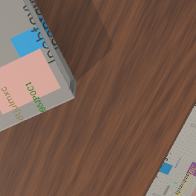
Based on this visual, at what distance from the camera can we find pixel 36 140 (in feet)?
0.748

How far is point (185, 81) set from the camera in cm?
21.8

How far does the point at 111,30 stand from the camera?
20.8 centimetres

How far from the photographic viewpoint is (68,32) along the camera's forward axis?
208 millimetres
